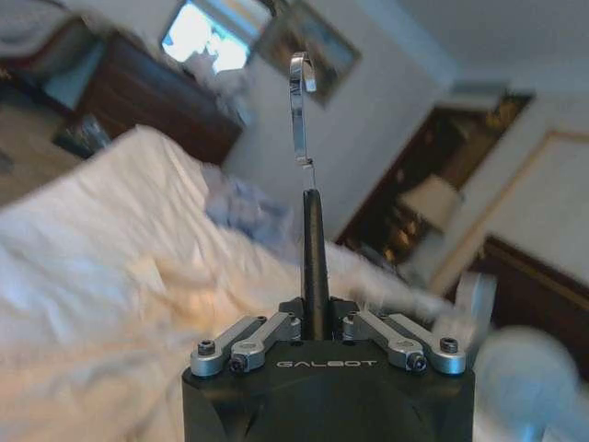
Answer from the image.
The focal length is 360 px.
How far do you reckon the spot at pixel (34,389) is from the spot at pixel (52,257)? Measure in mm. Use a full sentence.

A straight line from the spot at pixel (34,389) to the spot at pixel (52,257) would be 221 millimeters long.

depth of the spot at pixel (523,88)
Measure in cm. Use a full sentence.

The range from the camera to the spot at pixel (523,88) is 283.8 centimeters.

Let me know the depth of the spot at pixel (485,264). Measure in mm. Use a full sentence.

The z-distance from the camera to the spot at pixel (485,264) is 2283 millimeters.

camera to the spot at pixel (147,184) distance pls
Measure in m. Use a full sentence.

The spot at pixel (147,184) has a depth from the camera of 0.983 meters.

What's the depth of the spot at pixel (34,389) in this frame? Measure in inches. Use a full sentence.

From where the picture was taken, the spot at pixel (34,389) is about 13.1 inches away.

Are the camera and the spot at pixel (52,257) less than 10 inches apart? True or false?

False.

